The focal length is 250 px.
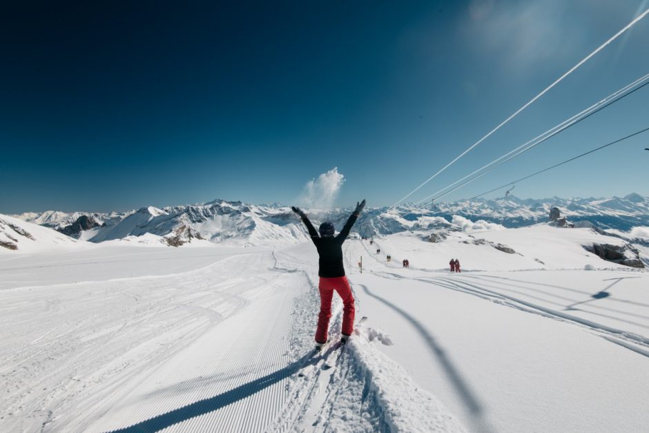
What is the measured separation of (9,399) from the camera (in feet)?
12.1

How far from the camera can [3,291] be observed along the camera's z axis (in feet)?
36.8

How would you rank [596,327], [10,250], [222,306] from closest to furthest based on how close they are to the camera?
[596,327]
[222,306]
[10,250]

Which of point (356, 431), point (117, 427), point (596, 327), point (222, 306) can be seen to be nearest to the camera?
point (356, 431)

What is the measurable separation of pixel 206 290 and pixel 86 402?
27.7ft

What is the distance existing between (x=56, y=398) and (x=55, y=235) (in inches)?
3194

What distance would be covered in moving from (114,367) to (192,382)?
6.64 feet

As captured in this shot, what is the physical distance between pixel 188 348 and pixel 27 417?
213 centimetres

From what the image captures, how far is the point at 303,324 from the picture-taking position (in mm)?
5820

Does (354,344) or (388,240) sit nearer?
(354,344)

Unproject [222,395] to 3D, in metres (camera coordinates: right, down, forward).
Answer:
(-1.33, 2.34, 3.29)

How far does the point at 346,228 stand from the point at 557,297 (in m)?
5.44

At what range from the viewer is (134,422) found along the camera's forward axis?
293 cm

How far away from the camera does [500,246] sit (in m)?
45.9

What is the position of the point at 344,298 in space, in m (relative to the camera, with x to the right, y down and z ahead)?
(0.34, 1.38, 4.24)

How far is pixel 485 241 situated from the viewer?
4916cm

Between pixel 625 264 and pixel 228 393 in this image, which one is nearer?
pixel 228 393

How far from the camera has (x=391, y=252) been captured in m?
39.7

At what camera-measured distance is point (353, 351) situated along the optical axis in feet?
12.2

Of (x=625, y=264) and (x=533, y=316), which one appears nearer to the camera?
(x=533, y=316)

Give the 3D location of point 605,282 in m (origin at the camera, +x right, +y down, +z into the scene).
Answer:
(7.52, 1.78, 6.73)

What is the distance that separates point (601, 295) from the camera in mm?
5738

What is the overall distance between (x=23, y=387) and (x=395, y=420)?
5758 millimetres
